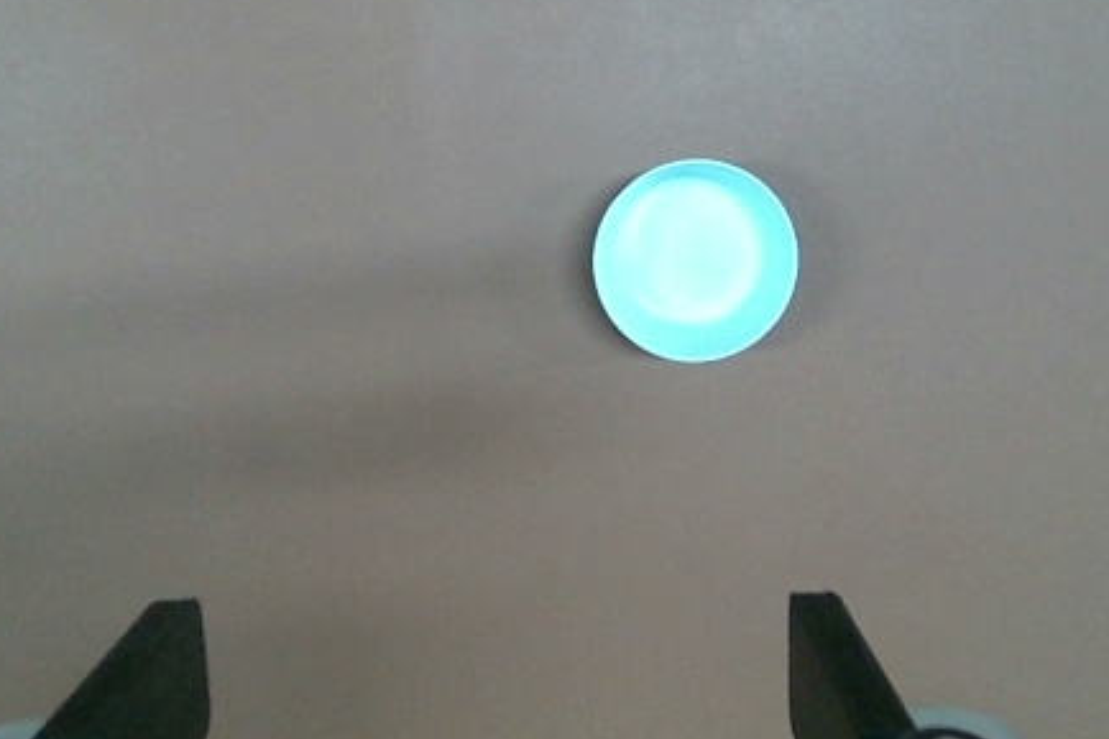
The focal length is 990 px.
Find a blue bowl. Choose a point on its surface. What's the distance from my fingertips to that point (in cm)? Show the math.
Where the fingertips would meet: at (498, 612), depth ≈ 16.4 cm
Blue bowl: at (696, 259), depth ≈ 61.1 cm
Ahead = object depth - fingertip depth = 61.1 - 16.4 = 44.7 cm
Right of the fingertips ≈ 9.3 cm
Down from the fingertips ≈ -5.5 cm
Distance = sqrt(ahead^2 + right^2 + down^2) = sqrt(44.7^2 + 9.3^2 + (-5.5)^2) = 46.0 cm
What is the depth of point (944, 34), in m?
0.60
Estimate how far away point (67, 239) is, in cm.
63.1
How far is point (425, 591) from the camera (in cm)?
65.5
